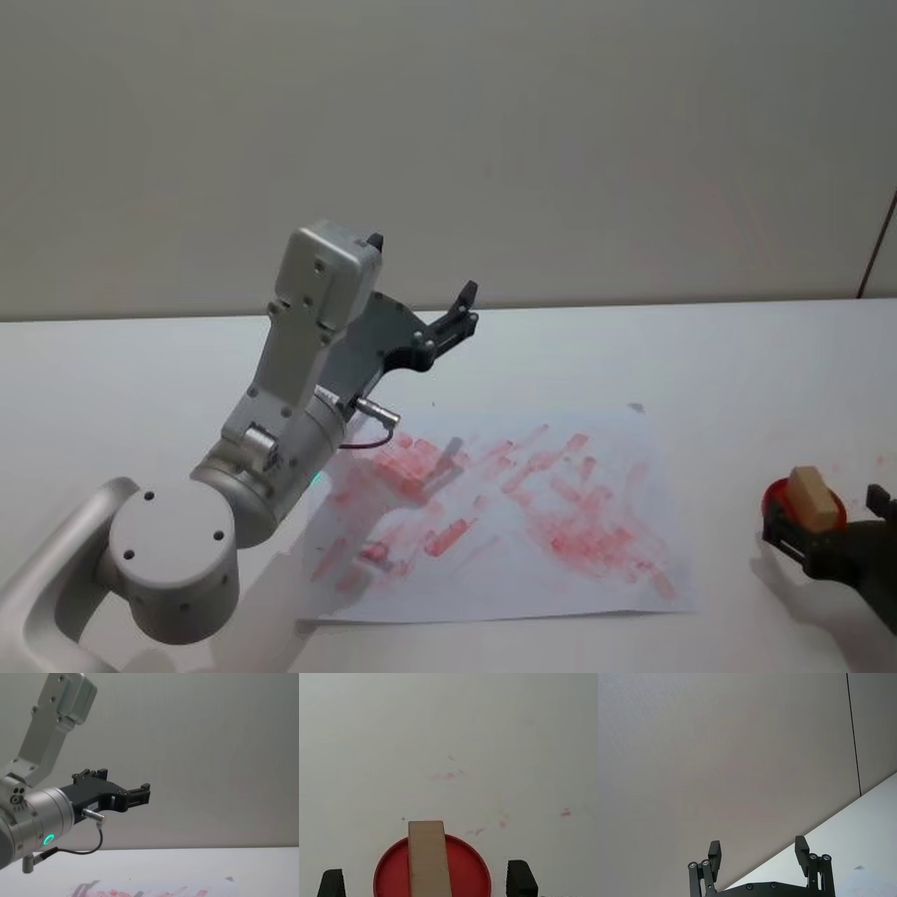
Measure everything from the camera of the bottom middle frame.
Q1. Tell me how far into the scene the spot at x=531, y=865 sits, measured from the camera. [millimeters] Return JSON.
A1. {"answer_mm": 235}

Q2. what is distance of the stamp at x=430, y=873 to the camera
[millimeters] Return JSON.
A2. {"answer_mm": 187}

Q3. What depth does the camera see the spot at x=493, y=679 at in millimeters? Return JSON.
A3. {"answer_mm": 352}

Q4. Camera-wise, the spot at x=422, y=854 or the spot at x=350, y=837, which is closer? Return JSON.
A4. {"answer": "spot at x=422, y=854"}

